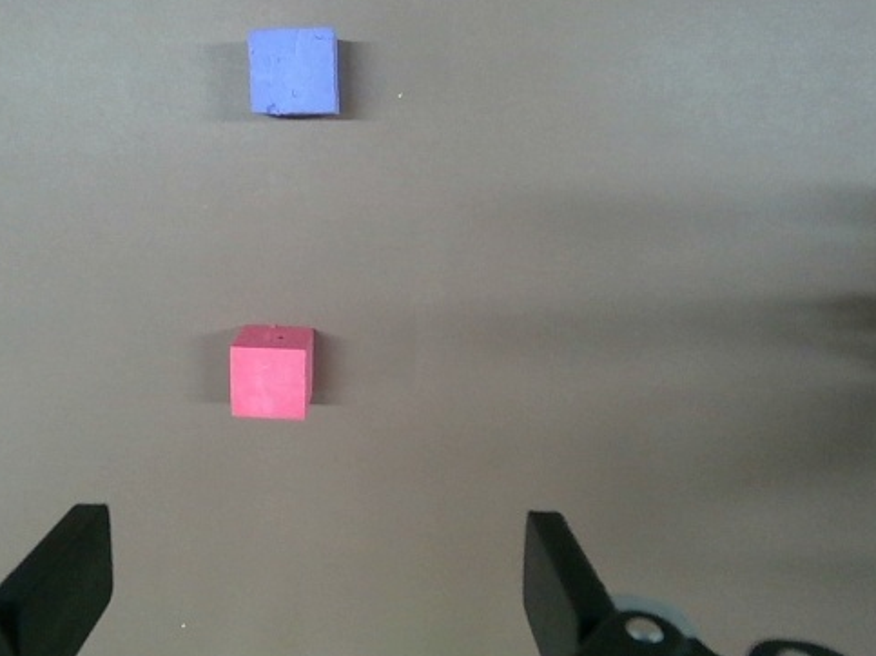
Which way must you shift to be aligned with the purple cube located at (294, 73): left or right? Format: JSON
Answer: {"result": "left"}
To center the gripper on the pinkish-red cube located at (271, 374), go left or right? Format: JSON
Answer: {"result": "left"}
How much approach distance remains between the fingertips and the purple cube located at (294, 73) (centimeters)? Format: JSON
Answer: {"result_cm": 35.4}
